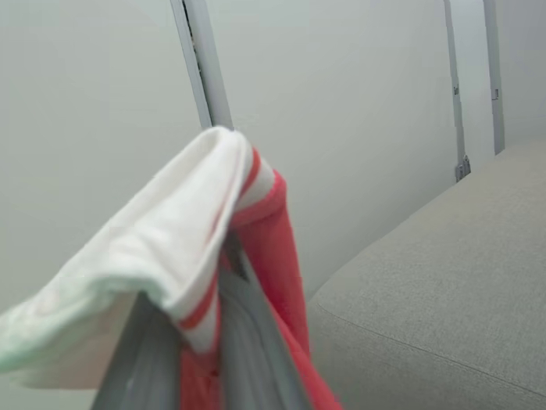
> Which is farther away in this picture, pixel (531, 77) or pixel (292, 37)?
pixel (531, 77)
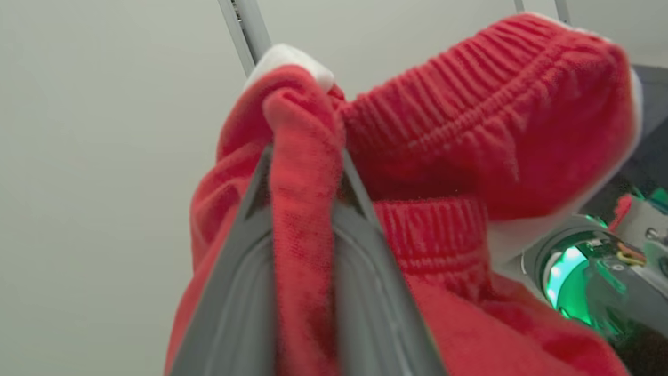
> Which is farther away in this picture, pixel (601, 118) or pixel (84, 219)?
pixel (84, 219)
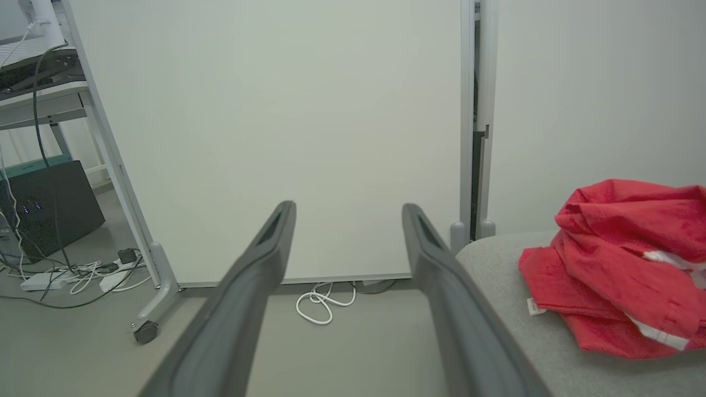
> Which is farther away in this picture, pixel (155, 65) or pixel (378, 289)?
pixel (378, 289)
